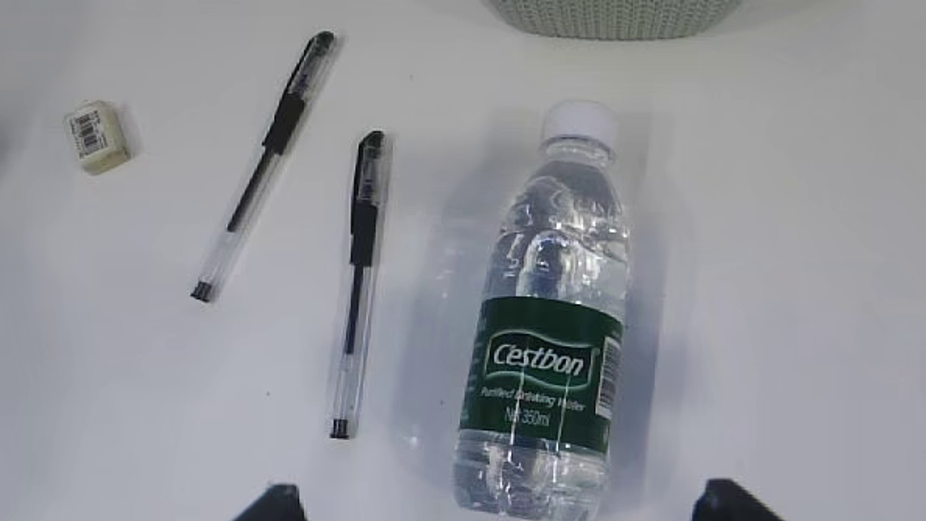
**Question:** From the camera's own point of view, is the pen holder near (x=629, y=27) toward its left or right?
**Answer:** Right

**Question:** If each half of the frame held a separate inventory, which half's inventory, left or right, would contain the pen holder near (x=629, y=27)?
**Answer:** Right

